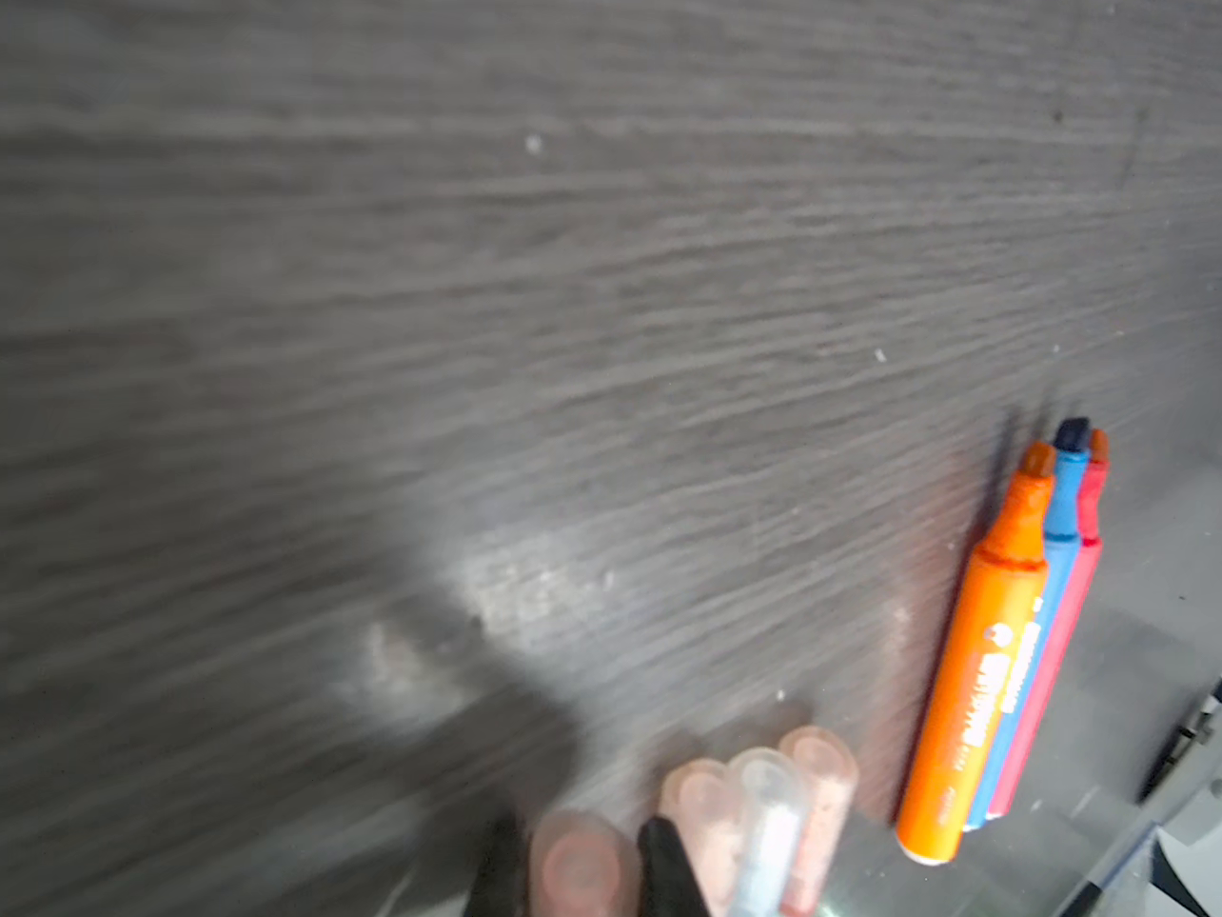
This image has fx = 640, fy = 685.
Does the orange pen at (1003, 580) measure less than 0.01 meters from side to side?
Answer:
no
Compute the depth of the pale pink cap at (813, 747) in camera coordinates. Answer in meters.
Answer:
0.131 meters
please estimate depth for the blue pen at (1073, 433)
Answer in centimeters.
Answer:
14.2 centimeters
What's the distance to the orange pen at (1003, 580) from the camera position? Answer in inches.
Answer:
5.7 inches
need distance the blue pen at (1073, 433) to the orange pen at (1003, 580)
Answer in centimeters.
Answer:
3.4 centimeters
